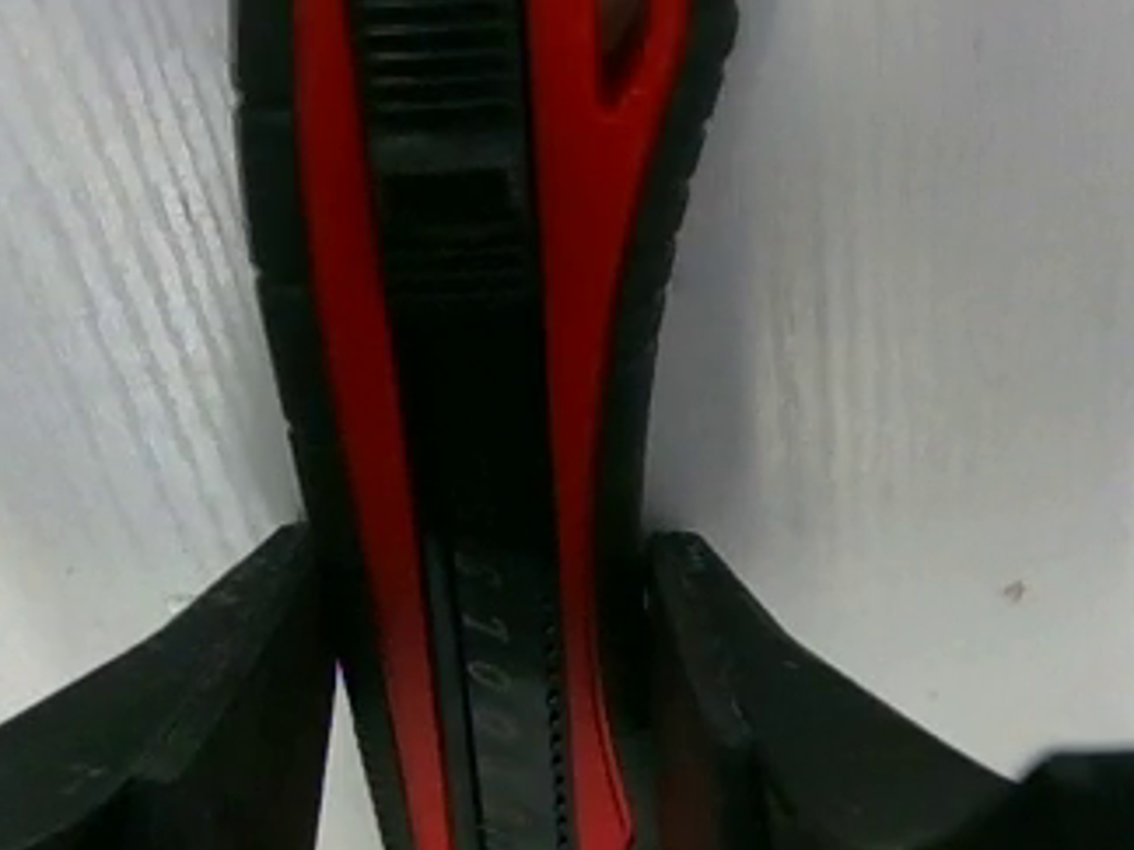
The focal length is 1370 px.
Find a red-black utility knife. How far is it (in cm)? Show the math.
Position in the image: (467, 246)
Endpoints: (260, 306), (663, 306)
Apparent span = 663 − 260 = 403 px
Real span ≈ 3.5 cm
Distance from the camera = focal length × real span / apparent span = 1370 × 3.5 / 403 = 11.9 cm
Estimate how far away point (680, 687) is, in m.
0.10
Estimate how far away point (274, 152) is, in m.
0.11
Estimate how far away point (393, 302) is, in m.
0.12
